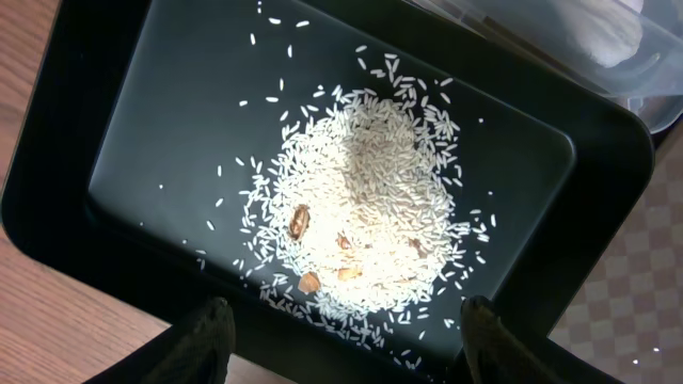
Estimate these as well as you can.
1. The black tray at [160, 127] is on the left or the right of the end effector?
Going by the photo, left.
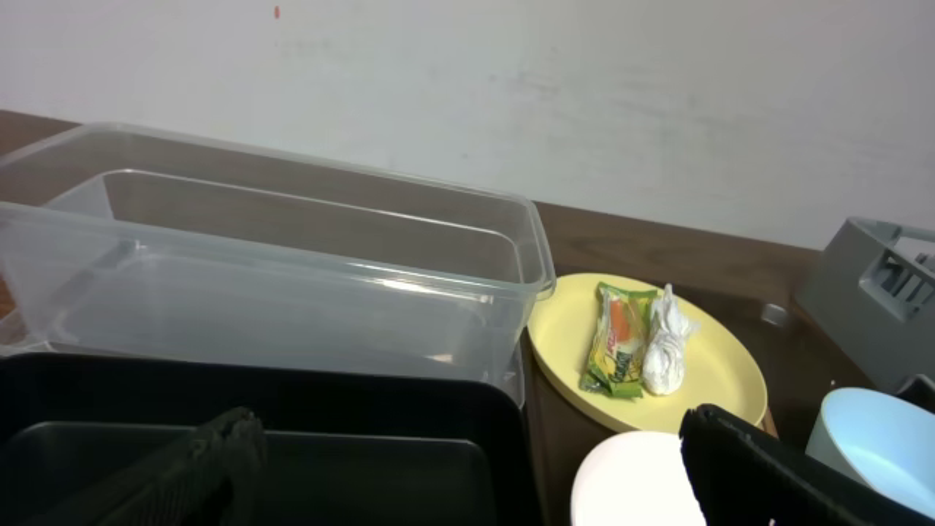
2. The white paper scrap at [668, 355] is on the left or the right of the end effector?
Going by the photo, right.
